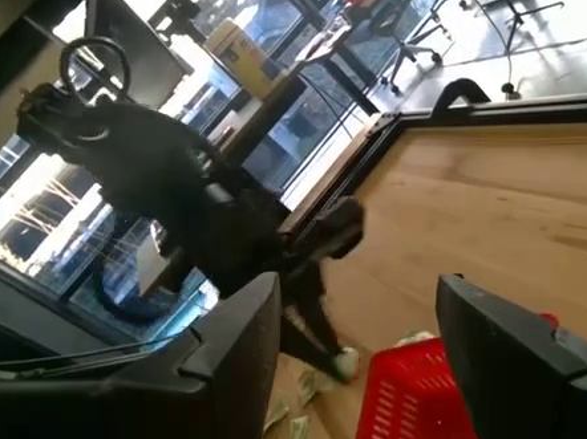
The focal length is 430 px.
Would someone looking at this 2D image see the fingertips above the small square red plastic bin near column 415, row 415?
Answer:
Yes.
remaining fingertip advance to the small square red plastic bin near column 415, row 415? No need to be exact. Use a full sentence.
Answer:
The approach-axis offset between the TCP and the small square red plastic bin near column 415, row 415 is 17 cm.
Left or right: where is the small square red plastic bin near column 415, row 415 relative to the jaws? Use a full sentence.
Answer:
In this image, the small square red plastic bin near column 415, row 415 sits on the gripper's right.
